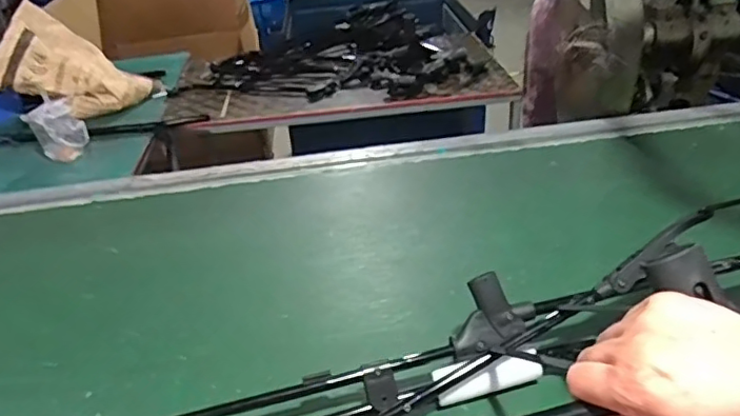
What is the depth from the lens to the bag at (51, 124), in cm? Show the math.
Edge pixels: (37, 106), (79, 156)
Actual size across the line of sight ≈ 14.4 cm
Size in the image = √((79 − 37)² + (156 − 106)²) = 65 px
Focal length ≈ 600 px
Depth = focal length × actual size ÷ size in the image = 600 × 14.4 ÷ 65 = 132.9 cm
